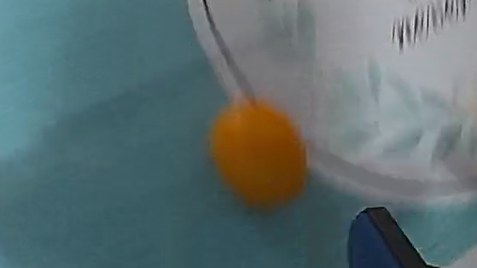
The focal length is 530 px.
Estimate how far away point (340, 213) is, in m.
0.18
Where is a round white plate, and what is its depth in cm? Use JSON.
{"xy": [386, 8], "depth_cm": 21.4}
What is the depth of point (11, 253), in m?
0.18
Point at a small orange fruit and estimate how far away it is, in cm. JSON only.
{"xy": [256, 150], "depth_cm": 16.4}
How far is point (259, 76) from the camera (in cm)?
20.3
